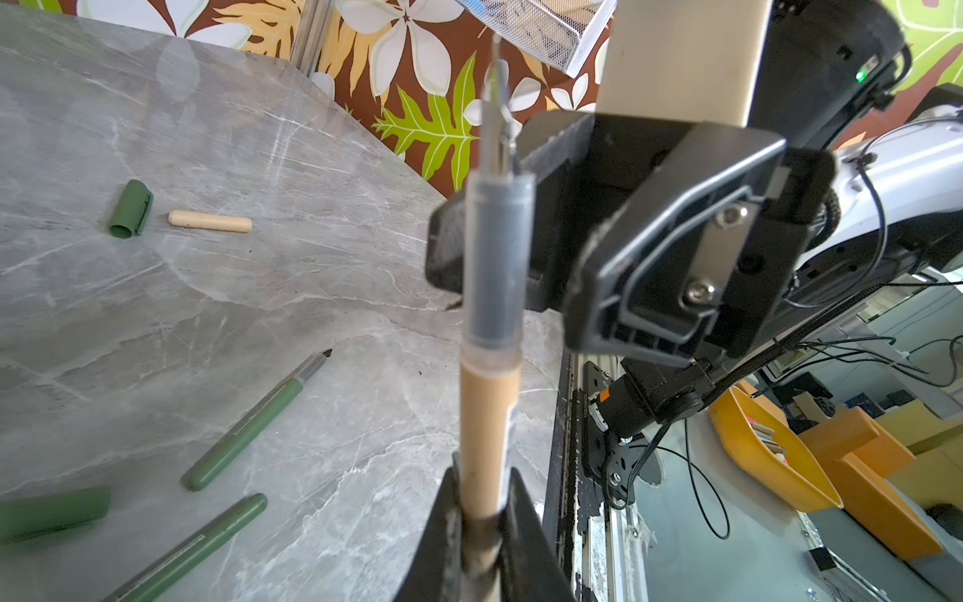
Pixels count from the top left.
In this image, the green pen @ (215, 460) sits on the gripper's left.
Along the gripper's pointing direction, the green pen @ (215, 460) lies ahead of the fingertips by 8cm.
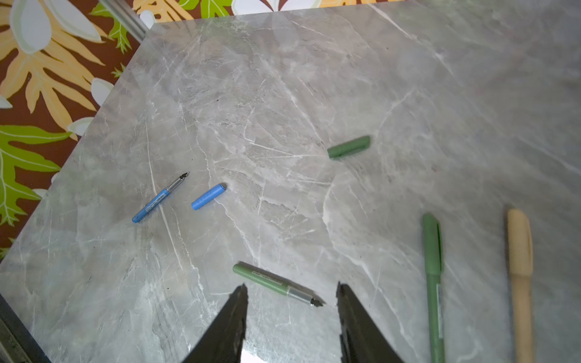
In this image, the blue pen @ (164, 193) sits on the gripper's left.
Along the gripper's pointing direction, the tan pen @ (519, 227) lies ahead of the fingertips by 9cm.
